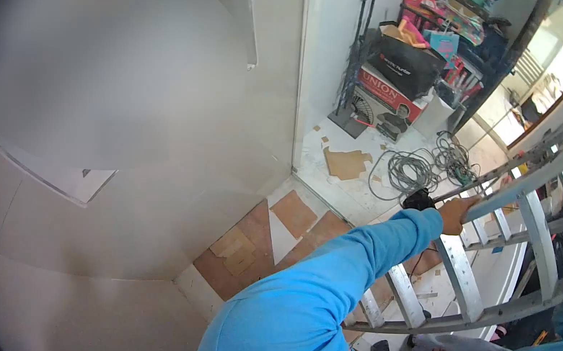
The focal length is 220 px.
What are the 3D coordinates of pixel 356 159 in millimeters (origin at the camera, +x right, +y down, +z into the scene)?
(545, -117, 1565)

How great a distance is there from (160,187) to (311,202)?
0.933m

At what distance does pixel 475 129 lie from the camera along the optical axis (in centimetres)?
160.1

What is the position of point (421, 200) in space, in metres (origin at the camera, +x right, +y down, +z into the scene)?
(0.987, 0.180, 1.352)

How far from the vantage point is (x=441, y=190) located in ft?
4.781

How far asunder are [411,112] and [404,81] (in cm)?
22.6

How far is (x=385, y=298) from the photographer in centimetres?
118.1

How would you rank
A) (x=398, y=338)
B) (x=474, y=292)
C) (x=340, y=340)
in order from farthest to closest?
(x=398, y=338), (x=474, y=292), (x=340, y=340)

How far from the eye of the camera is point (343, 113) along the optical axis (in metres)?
1.691

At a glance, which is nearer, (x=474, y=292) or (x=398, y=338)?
(x=474, y=292)

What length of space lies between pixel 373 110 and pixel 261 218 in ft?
3.667

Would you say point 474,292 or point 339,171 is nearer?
point 474,292

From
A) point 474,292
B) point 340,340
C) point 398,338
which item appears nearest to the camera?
point 340,340

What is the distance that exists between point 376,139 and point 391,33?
2.768 feet

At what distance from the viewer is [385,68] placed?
115.1 centimetres

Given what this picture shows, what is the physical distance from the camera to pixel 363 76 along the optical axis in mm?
1327

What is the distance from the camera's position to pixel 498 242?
0.714 m

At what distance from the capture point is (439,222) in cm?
35.9

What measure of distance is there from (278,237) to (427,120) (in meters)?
1.623

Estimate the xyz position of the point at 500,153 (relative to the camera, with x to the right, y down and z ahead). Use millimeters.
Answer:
(2699, -262, 1731)

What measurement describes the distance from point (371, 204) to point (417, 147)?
71.9 cm

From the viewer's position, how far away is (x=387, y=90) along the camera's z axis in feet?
4.142
